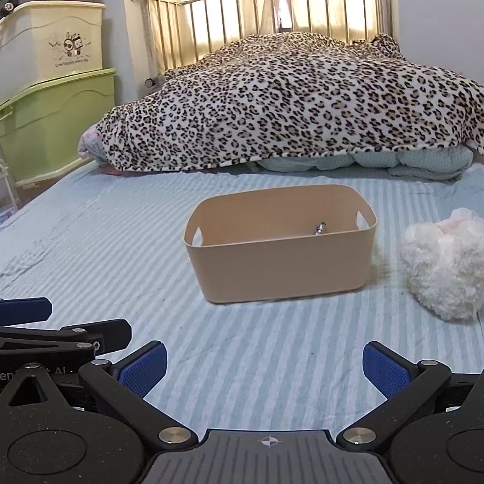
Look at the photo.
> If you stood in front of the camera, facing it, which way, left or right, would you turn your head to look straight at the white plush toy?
left
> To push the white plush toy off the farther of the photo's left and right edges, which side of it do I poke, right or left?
right
